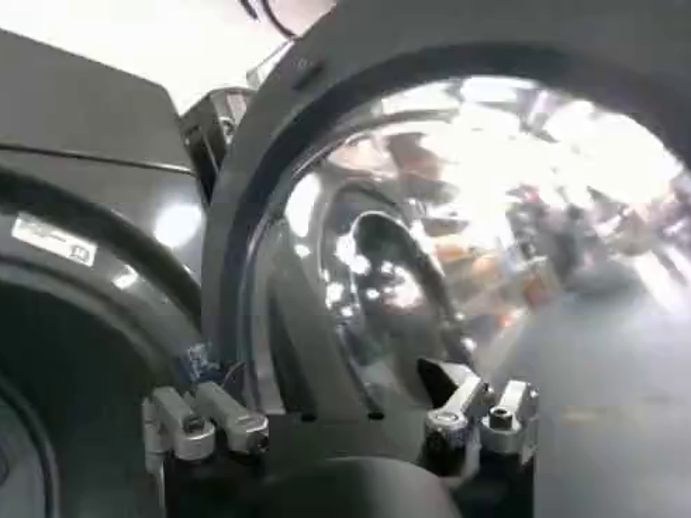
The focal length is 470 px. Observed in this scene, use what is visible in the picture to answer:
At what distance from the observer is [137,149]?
1.698 feet

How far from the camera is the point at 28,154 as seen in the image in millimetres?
408

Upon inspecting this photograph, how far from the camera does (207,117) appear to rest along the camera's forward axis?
2.297ft

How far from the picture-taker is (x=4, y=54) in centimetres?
42.2

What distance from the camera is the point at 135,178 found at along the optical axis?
0.51 m

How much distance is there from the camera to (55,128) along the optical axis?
438mm

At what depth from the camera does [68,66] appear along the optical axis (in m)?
0.48
